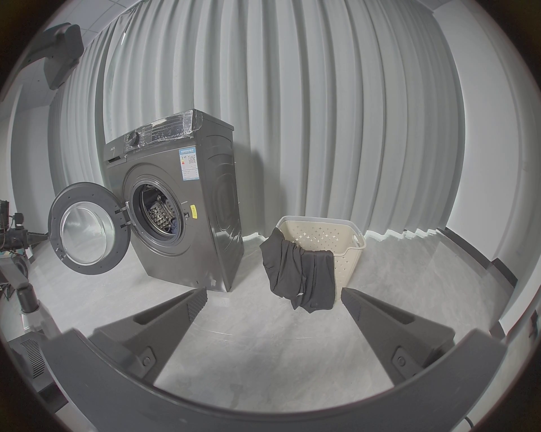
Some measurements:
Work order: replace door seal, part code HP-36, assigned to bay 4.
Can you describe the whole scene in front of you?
A dark grey front-loading washing machine stands on a pale floor with its round door swung open. To its right is a beige plastic basket with dark fabric draped over its edge. Tall, light grey curtains hang behind them, and some equipment is visible at the left edge.
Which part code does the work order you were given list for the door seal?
The work order lists part code HP-36.
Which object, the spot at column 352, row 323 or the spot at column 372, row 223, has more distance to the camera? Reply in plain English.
From the camera's viewpoint, the farther of the spot at column 352, row 323 and the spot at column 372, row 223 is the spot at column 372, row 223.
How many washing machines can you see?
Just one.
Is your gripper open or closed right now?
My gripper is open, with a wide gap between its two fingers.
